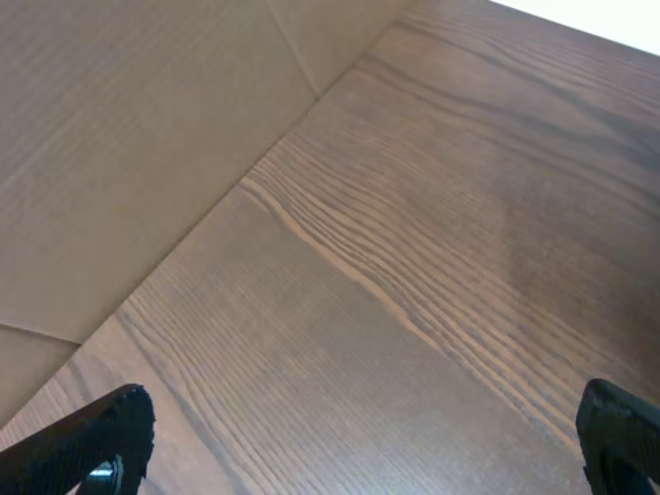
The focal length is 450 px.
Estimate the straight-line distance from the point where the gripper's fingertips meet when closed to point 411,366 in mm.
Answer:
281

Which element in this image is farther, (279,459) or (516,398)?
(279,459)

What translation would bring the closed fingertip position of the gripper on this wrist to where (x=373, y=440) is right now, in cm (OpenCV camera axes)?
(3.0, 11.8, 25.3)

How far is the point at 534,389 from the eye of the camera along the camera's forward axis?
325 millimetres

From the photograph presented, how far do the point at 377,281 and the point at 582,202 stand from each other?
18.9 centimetres

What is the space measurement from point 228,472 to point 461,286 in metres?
0.249

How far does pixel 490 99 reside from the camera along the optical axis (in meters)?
0.445

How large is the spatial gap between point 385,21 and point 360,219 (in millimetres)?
260

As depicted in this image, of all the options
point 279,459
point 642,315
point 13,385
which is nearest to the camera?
point 642,315

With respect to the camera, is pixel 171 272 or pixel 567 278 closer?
pixel 567 278

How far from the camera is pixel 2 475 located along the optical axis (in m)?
0.062

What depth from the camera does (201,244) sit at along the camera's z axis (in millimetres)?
486

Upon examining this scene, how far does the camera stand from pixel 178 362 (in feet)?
1.424

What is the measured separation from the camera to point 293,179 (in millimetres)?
482

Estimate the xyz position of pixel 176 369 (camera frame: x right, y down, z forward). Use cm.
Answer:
(-14.5, 11.6, 43.2)

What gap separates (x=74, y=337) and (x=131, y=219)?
14.5 cm

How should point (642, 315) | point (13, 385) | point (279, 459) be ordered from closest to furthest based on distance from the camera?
point (642, 315) < point (279, 459) < point (13, 385)

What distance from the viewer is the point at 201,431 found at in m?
0.398

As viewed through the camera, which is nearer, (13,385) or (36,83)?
(36,83)

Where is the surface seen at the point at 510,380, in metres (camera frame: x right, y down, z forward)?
(0.138, 0.101, 0.333)

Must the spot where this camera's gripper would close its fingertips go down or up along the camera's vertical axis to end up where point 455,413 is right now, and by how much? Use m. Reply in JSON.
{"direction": "down", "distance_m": 0.093}

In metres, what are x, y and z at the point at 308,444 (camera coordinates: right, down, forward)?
(-0.017, 0.160, 0.363)

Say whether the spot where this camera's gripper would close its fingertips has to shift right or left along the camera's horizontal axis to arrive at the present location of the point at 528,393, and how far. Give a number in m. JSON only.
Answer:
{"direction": "right", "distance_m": 0.144}

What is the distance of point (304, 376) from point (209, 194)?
8.81 inches

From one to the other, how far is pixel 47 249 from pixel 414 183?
0.338 metres

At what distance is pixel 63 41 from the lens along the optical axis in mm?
326

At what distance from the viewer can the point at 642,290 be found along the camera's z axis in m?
0.327
